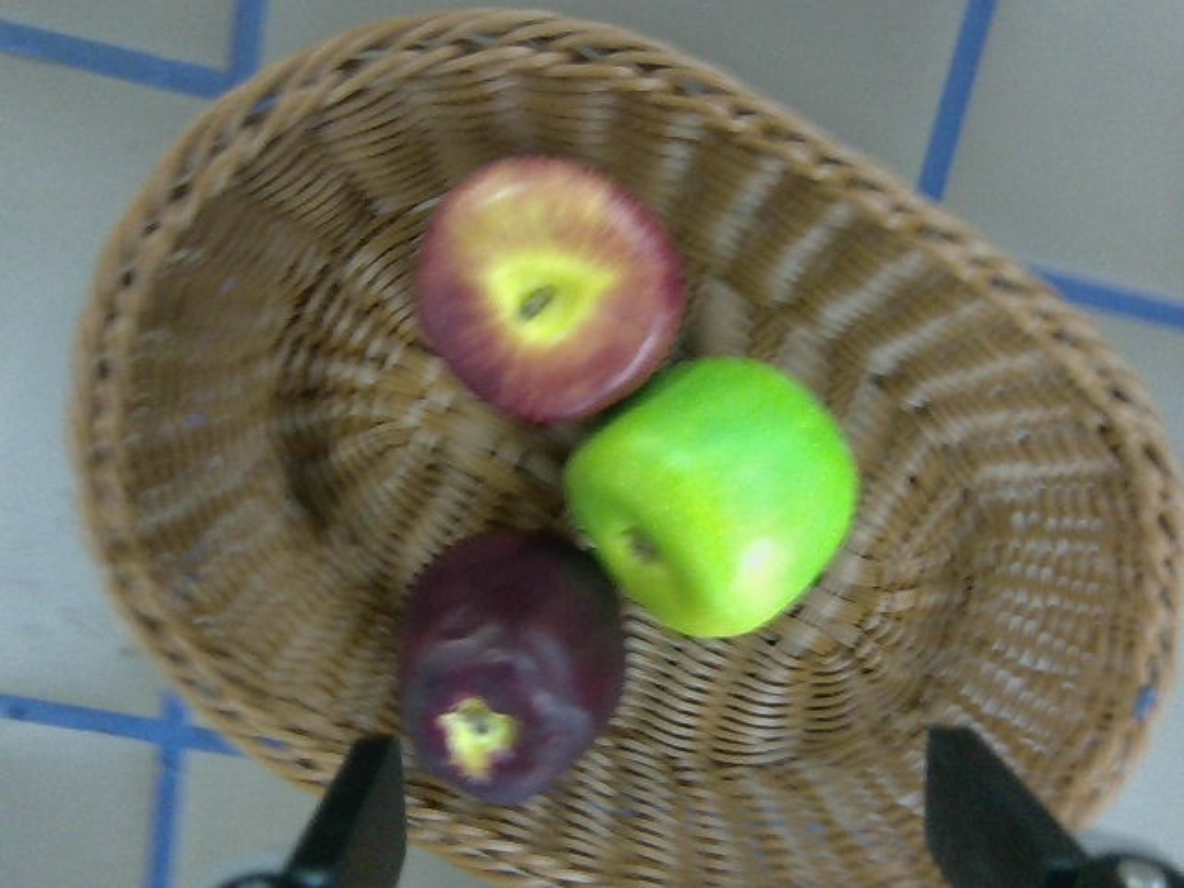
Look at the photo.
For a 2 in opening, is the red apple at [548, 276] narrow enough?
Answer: Nope
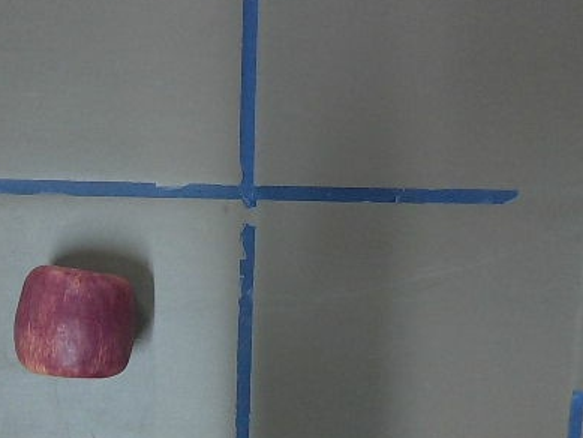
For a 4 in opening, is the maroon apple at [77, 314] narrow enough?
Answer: Yep
